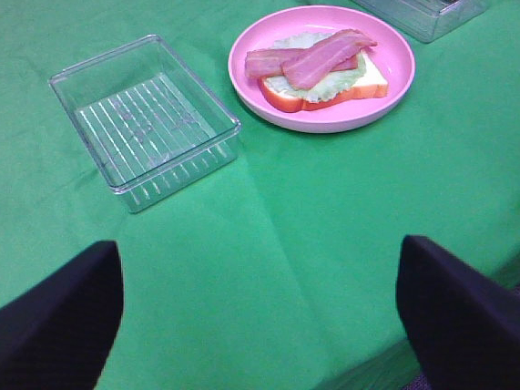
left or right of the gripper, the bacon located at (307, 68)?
Right.
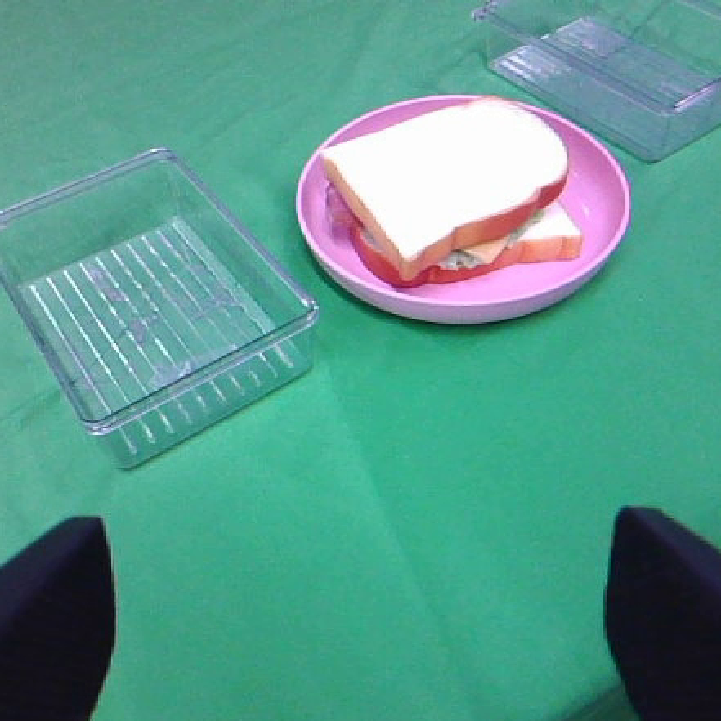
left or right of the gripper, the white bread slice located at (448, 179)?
Right.
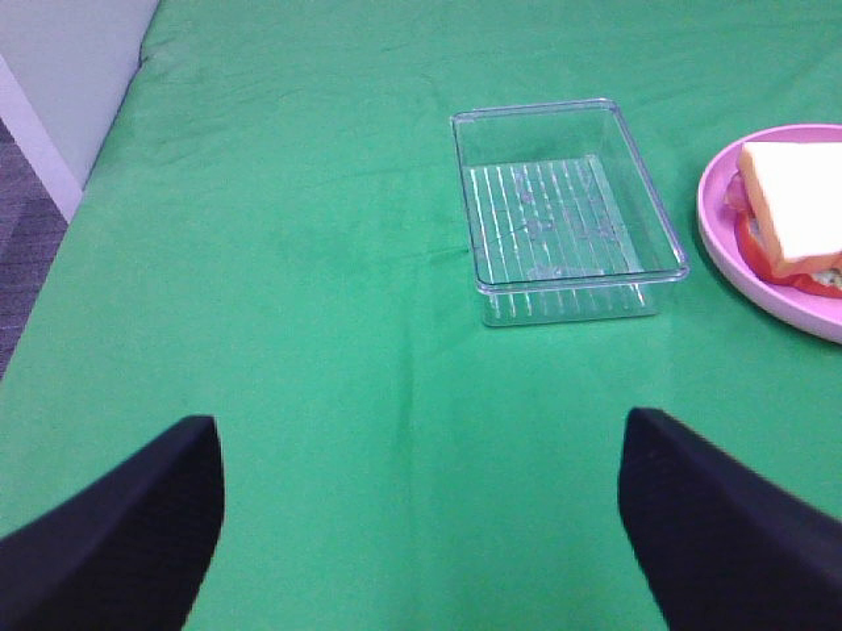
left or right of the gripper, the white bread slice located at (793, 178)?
Right.
